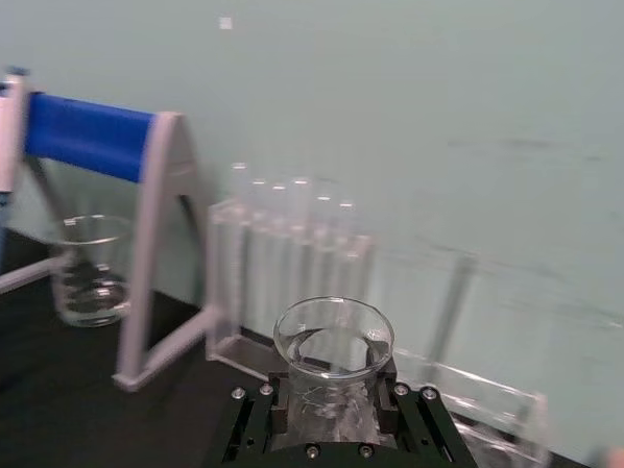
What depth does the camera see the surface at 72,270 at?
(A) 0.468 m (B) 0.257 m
A
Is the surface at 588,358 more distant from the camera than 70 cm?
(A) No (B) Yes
A
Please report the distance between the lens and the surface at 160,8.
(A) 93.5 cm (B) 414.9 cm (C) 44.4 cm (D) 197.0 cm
C
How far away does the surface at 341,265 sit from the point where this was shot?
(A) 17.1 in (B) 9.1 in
A
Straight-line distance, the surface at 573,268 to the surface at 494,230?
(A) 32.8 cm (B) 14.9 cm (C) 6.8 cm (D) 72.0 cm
C
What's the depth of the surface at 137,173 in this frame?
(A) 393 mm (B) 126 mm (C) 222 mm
A
